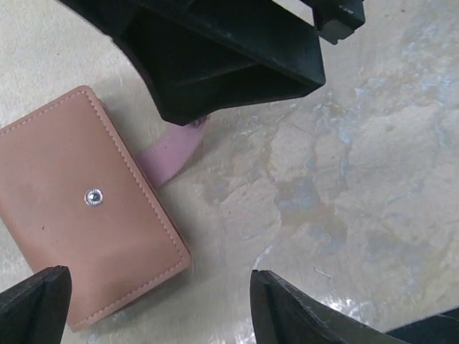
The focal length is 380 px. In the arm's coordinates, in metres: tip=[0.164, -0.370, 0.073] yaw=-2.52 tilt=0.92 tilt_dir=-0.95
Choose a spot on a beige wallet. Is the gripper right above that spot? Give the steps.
Beige wallet: at (59, 176)
Where the gripper would land: (161, 270)
Error right in the picture ≈ -0.051 m
Error up in the picture ≈ 0.046 m
Picture right, in the arm's axes = (cos(yaw), sin(yaw)) = (cos(-2.52), sin(-2.52)) = (-0.813, -0.582)
Picture up, in the arm's axes = (-sin(yaw), cos(yaw)) = (0.582, -0.813)
Move = error right * picture right + error up * picture up = -0.051 * (-0.813, -0.582) + 0.046 * (0.582, -0.813) = (0.068, -0.008) m
Target = tip + move = (0.164, -0.370) + (0.068, -0.008) = (0.232, -0.378) m
Length of the move = sqrt(0.068^2 + (-0.008)^2) = 0.068 m
Lined up (within 0.02 m)? 0.068 >= 0.02, so no
